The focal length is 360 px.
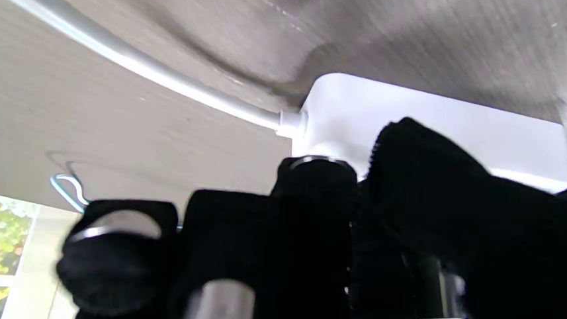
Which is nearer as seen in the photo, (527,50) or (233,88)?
(527,50)

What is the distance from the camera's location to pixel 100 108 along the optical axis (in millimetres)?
166

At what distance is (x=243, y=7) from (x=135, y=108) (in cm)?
8.4

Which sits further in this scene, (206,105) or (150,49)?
(206,105)

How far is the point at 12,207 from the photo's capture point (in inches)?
15.08

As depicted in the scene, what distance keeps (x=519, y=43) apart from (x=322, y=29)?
5.9 centimetres

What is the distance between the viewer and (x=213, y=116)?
0.166 metres

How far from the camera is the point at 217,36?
118 millimetres

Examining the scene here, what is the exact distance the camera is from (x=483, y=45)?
0.113m

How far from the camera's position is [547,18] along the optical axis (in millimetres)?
103

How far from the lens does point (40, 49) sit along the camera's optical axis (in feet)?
0.421

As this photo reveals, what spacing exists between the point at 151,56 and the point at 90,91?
4.4 centimetres

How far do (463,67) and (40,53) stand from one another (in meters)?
0.151

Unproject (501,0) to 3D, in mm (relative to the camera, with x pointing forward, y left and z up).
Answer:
(98, -57, 42)

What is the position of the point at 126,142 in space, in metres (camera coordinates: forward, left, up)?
(0.198, 0.088, 0.010)

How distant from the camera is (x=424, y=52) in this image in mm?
117

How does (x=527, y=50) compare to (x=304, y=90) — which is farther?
(x=304, y=90)

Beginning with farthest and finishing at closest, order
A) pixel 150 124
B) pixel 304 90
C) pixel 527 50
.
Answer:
pixel 150 124
pixel 304 90
pixel 527 50

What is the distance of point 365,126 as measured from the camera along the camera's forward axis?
12.6cm

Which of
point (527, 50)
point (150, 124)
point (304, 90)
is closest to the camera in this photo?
point (527, 50)

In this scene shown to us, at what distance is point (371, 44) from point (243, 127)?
7.8 cm

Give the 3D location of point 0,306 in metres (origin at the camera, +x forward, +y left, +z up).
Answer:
(0.365, 0.302, -0.156)
